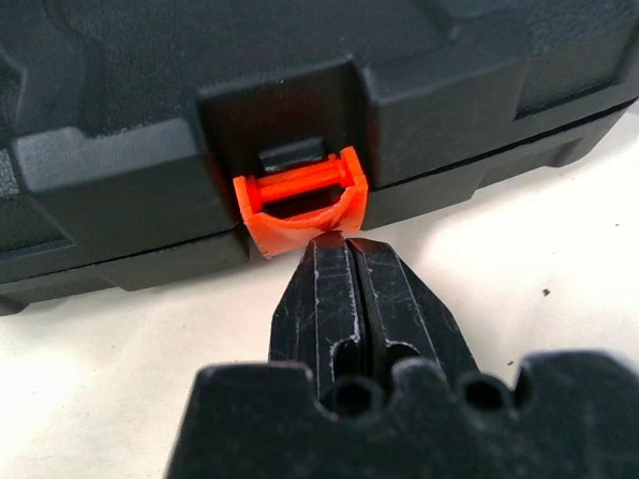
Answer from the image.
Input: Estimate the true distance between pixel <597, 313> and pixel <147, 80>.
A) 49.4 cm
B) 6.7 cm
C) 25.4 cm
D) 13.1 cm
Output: D) 13.1 cm
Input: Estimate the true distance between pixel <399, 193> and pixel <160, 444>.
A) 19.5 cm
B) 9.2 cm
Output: B) 9.2 cm
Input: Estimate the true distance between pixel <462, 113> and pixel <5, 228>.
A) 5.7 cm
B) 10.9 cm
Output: B) 10.9 cm
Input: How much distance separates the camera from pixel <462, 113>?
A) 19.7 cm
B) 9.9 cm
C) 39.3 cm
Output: B) 9.9 cm
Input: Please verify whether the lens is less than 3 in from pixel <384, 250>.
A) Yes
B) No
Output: B) No
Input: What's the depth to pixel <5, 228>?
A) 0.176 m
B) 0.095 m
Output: B) 0.095 m
